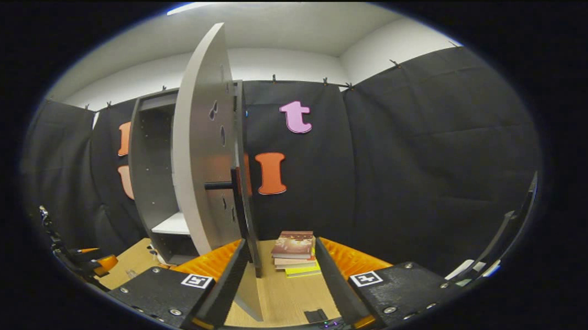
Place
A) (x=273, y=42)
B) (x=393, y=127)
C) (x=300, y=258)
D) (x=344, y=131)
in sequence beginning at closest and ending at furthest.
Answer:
(x=300, y=258)
(x=393, y=127)
(x=344, y=131)
(x=273, y=42)

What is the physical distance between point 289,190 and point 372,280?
1097 millimetres

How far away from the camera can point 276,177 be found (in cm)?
113.2

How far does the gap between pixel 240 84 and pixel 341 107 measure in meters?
1.04

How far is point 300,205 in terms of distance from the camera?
116.6 cm

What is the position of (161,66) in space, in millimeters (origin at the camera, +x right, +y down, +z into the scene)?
(-1479, -1354, 1288)

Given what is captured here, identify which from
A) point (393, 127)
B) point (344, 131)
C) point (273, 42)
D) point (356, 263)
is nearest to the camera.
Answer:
point (356, 263)

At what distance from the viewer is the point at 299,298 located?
0.49 meters

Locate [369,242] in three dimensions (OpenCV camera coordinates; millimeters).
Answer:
(597, 666, 1143)

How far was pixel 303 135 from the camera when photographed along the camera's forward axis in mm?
1220

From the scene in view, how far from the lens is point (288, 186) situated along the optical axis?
115.3 centimetres

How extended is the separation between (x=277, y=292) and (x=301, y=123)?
1.15m

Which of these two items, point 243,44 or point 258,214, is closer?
point 258,214

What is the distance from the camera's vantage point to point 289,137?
1185mm

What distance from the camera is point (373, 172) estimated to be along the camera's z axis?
119.0 centimetres

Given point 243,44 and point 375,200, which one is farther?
point 243,44

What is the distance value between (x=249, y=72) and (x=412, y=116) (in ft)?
5.45

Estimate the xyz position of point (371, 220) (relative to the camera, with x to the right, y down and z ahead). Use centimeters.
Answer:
(58.9, 45.8, 116.4)

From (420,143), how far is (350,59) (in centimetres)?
196.3

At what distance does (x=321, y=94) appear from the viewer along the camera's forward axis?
4.356ft

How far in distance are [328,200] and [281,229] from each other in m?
0.41

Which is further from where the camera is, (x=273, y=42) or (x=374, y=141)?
(x=273, y=42)

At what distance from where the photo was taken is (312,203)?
1190mm
